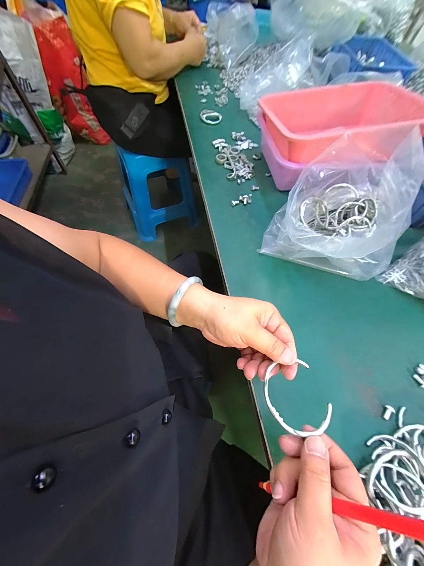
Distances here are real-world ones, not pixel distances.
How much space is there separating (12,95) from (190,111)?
1.14 metres

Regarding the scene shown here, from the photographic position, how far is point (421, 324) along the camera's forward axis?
0.34 meters

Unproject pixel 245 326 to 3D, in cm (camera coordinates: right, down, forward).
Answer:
(3.3, 4.3, 20.3)

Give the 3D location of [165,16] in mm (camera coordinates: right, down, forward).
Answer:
(-161, -917, 715)

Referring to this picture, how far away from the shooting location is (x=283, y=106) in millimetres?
474

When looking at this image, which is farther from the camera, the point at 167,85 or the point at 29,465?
the point at 167,85

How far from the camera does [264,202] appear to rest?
453 mm

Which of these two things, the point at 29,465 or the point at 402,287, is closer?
the point at 29,465

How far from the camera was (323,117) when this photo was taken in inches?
20.25

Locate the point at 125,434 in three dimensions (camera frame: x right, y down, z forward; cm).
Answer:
(-6.0, 10.5, 14.3)

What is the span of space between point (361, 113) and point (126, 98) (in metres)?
0.71

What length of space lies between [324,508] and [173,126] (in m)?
1.02

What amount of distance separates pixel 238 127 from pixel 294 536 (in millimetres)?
738

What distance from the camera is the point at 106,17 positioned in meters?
0.53

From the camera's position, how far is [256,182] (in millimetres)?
479

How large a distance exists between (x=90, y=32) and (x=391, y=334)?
998 millimetres

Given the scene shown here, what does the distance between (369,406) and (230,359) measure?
0.57 metres

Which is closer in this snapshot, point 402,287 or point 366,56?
point 402,287

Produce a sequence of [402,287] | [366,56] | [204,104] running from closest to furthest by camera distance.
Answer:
[402,287]
[204,104]
[366,56]

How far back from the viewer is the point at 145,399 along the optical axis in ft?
0.56

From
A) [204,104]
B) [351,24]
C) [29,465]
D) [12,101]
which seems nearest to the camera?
[29,465]

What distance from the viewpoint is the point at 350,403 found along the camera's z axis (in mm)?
275

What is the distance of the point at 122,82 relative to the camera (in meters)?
0.69
